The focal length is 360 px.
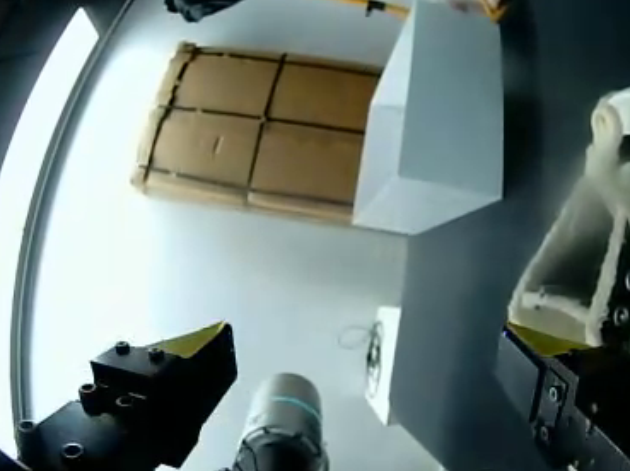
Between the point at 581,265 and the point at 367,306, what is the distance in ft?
4.919

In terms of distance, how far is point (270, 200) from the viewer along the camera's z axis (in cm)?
155.5

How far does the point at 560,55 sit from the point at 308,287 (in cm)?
143.8

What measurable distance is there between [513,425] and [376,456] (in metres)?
1.521

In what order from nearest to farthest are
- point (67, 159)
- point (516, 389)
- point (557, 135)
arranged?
point (516, 389) → point (557, 135) → point (67, 159)

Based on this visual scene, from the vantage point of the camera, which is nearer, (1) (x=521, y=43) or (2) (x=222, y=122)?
(1) (x=521, y=43)

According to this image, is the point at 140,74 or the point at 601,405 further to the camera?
the point at 140,74

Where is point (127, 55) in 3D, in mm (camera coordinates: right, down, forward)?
(-1208, -1057, 1811)

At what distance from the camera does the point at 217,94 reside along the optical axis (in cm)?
163.9

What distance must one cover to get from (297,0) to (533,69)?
77.54 inches

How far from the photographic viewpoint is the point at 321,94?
162.9cm

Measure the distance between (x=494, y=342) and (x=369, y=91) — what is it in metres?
1.503

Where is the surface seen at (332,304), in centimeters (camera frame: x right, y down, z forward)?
(7.3, 31.4, 161.8)

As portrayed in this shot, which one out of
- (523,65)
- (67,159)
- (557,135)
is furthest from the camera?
(67,159)

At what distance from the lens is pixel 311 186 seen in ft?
5.111

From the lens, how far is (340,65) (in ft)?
5.445

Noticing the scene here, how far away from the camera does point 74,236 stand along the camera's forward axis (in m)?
1.651

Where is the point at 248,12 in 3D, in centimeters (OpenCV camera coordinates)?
(-44.5, -131.1, 184.3)

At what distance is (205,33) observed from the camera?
1824mm

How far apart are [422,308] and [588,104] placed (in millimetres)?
475

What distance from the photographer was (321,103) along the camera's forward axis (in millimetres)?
1621

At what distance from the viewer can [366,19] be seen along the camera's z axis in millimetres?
1819

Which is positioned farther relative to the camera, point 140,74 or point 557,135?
point 140,74
